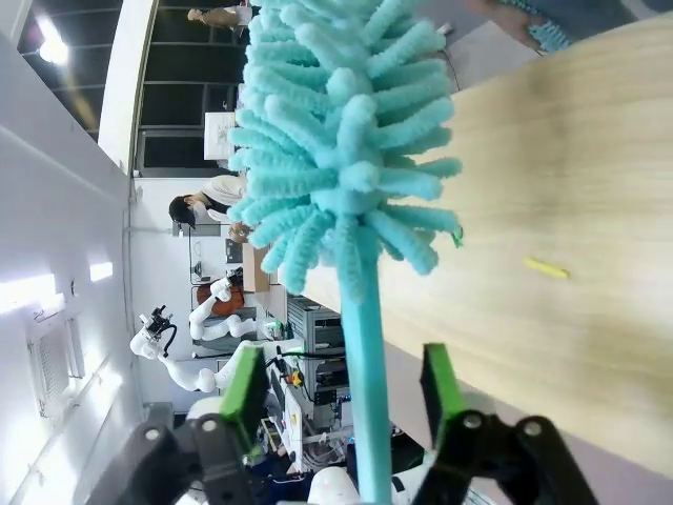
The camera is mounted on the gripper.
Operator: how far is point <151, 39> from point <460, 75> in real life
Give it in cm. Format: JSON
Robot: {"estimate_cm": 542.1}
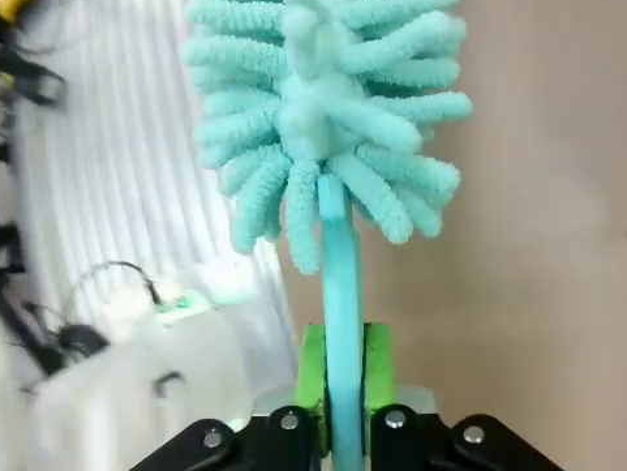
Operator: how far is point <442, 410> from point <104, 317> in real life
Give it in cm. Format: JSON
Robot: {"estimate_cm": 47.8}
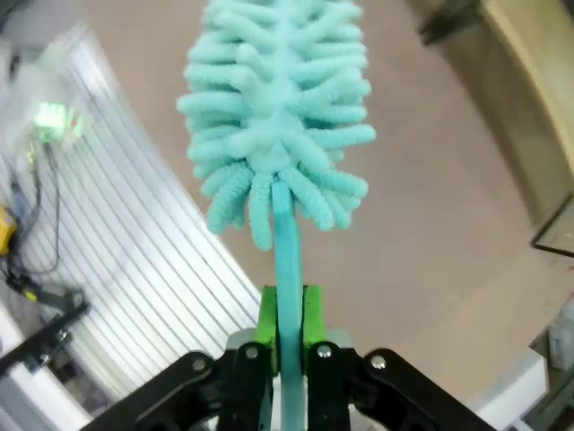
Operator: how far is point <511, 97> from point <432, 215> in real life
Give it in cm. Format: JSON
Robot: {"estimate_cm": 26.5}
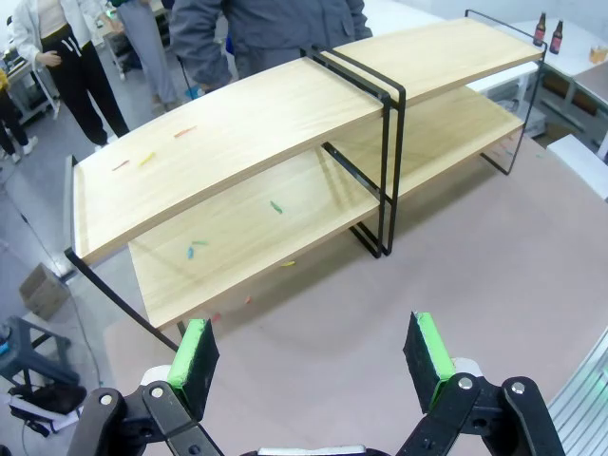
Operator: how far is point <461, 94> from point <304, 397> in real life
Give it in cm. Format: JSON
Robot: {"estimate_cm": 71.6}
